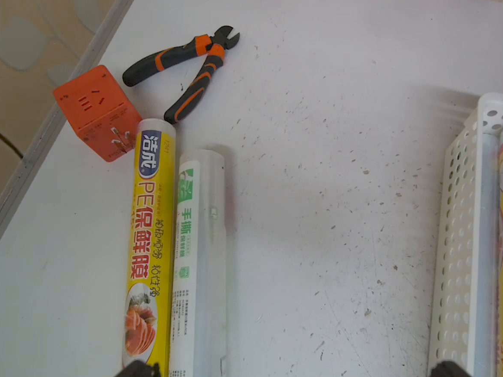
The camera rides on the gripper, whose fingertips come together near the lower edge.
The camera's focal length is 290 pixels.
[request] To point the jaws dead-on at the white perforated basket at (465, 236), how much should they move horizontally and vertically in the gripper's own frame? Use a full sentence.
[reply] Move the gripper 15.7 centimetres to the right and 4.9 centimetres down.
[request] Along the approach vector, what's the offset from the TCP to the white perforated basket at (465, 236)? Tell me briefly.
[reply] I'd say 16.3 centimetres.
